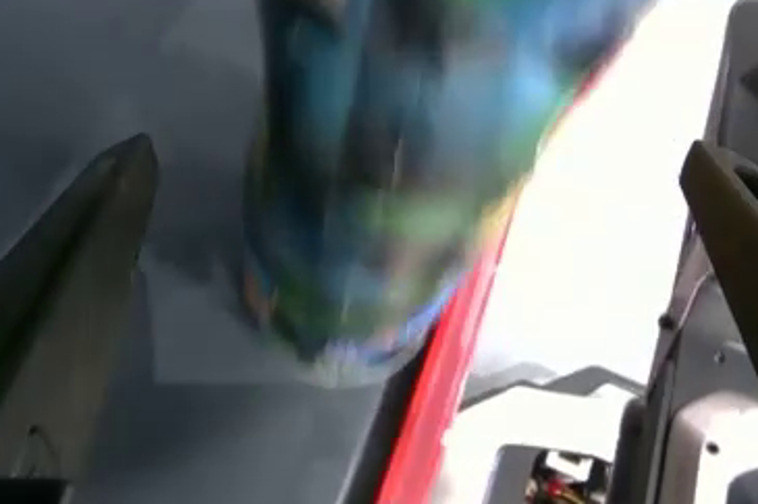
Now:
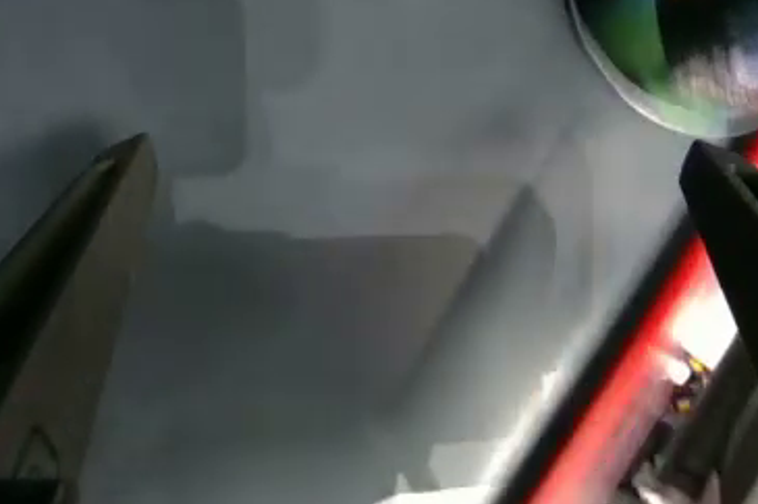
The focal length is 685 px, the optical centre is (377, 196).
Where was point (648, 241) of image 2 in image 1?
[344, 466]
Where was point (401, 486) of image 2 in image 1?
out of view
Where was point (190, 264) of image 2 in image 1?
out of view
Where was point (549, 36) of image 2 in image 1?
[240, 333]
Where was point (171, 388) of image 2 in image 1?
out of view
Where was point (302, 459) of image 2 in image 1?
out of view
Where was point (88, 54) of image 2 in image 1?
out of view
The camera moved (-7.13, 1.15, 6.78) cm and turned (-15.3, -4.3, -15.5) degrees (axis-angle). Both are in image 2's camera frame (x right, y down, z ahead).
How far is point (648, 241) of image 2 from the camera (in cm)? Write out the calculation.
In image 1: (344, 466)
Lens distortion: small
Without the rotation = (344, 466) rotated by (15.3, 4.3, 15.5) degrees = (353, 262)
Shift in x = 353 − 648 = -295 px
Pixels from centre = 353 − 377 = -24 px
Depth = (focal length × move right − pixels from centre × move ahead) / shift = (685 × (-7.13) − (-24) × 6.78) / (-295) = (-4884.05 − (-162.72)) / (-295) = -4721.33 / (-295) = 16.0 cm
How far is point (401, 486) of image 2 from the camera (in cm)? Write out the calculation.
In image 1: out of view, so can't triangulate
Estimated depth ≈ 14.1 cm
